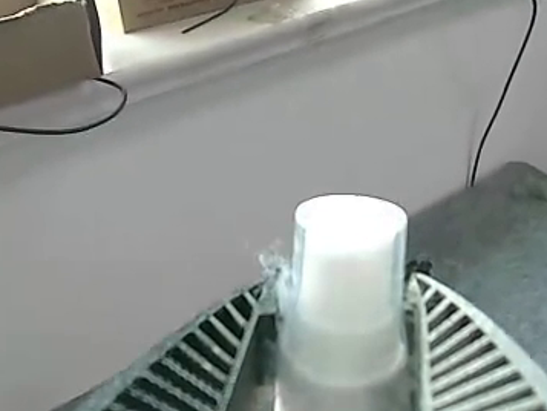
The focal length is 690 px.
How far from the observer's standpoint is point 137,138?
530mm

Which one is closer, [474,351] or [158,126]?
[474,351]

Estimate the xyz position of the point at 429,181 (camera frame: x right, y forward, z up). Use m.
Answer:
(0.174, 0.762, 0.026)

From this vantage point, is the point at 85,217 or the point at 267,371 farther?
the point at 85,217

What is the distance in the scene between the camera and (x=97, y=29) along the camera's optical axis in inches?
16.74

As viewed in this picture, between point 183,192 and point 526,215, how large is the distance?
0.386 m

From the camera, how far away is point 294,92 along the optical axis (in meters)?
0.602

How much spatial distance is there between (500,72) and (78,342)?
52.6 cm

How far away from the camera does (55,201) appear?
0.509 metres

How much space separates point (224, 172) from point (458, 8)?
0.301 metres

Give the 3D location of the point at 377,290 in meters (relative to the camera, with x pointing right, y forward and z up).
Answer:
(0.018, 0.119, -0.015)

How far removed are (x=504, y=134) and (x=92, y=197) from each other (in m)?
0.504

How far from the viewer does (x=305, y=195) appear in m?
0.655

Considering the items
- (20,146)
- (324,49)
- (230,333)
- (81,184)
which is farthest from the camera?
(324,49)

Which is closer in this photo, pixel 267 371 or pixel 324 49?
pixel 267 371

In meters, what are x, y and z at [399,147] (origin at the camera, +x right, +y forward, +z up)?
(0.131, 0.710, 0.060)

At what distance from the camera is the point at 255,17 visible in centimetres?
55.5

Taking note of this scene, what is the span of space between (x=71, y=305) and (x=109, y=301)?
0.103 ft

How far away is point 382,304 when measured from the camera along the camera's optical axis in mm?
120

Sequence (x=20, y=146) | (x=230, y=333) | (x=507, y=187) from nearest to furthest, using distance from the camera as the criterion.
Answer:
(x=230, y=333) < (x=20, y=146) < (x=507, y=187)

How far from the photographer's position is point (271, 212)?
63.8cm

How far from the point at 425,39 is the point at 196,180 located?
0.275 m

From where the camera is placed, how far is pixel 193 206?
1.914 feet
